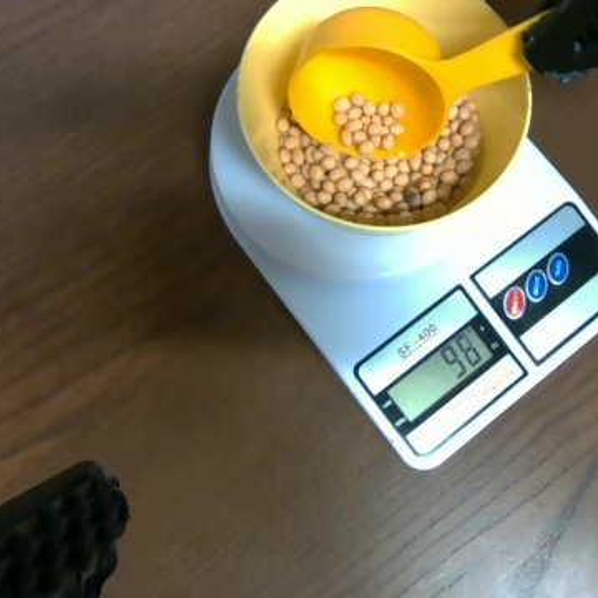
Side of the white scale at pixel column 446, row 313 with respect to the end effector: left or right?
Should be right.
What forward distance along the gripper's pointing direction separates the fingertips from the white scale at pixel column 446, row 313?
Looks like 16.3 centimetres.
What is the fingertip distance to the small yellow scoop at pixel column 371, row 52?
About 16.1 centimetres from the small yellow scoop at pixel column 371, row 52.
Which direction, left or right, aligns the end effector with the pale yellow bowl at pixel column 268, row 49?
That's left.
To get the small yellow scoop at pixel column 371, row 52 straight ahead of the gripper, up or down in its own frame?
In the gripper's own frame, pointing straight at the small yellow scoop at pixel column 371, row 52 requires the gripper to move up.
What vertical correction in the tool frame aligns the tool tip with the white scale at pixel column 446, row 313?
The TCP, moving up or down in gripper coordinates to center on the white scale at pixel column 446, row 313, needs to go 4.9 centimetres down.
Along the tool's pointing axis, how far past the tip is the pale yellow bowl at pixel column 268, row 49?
The pale yellow bowl at pixel column 268, row 49: 17.7 centimetres.
